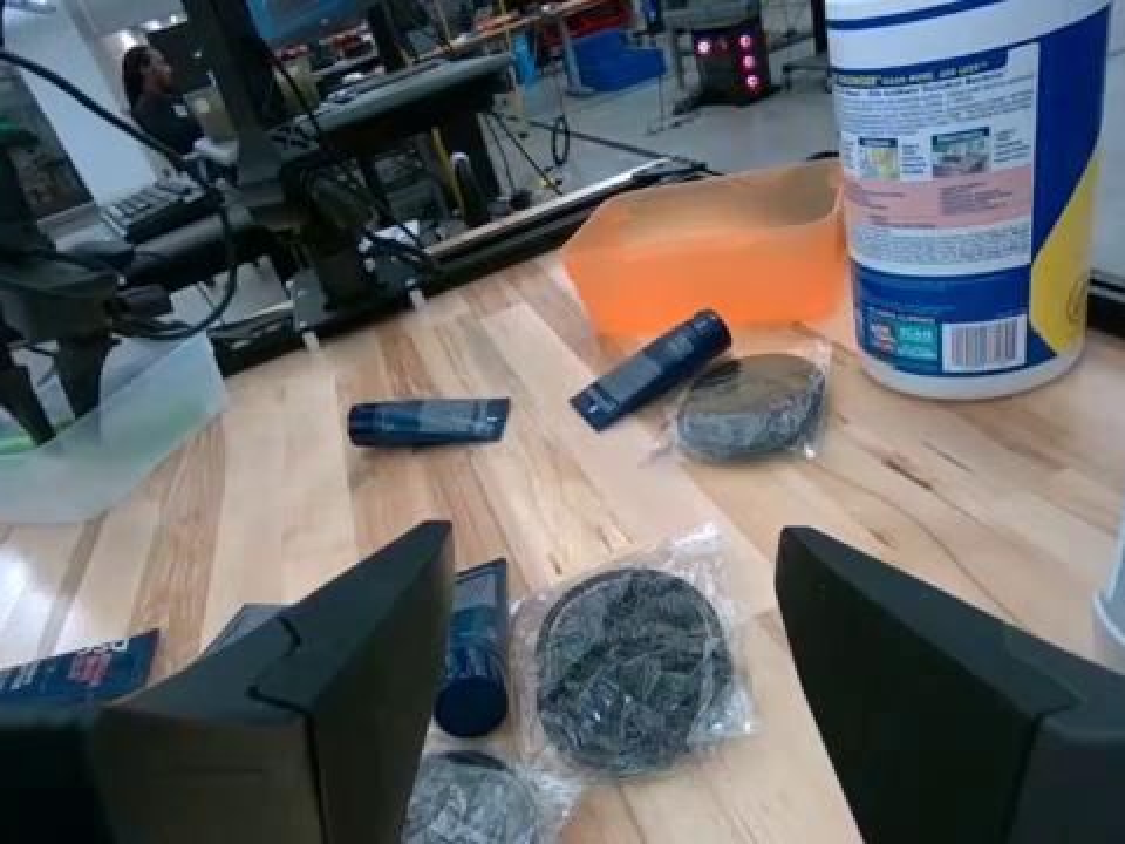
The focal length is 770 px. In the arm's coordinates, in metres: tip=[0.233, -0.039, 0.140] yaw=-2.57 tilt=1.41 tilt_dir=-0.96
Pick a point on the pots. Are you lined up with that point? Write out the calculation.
Pots: at (641, 657)
Where the gripper would land, going straight down: below the image
Error right in the image ≈ -0.016 m
Error up in the image ≈ 0.121 m
Image right, in the arm's axes = (cos(yaw), sin(yaw)) = (cos(-2.57), sin(-2.57)) = (-0.841, -0.541)
Image up, in the arm's axes = (-sin(yaw), cos(yaw)) = (0.541, -0.841)
Move = error right × image right + error up × image up = -0.016 × (-0.841, -0.541) + 0.121 × (0.541, -0.841) = (0.079, -0.093) m
Target = tip + move = (0.233, -0.039) + (0.079, -0.093) = (0.312, -0.132) m
Length of the move = √(0.079² + (-0.093)²) = 0.122 m
Lined up (within 0.02 m)? 0.122 ≥ 0.02, so no
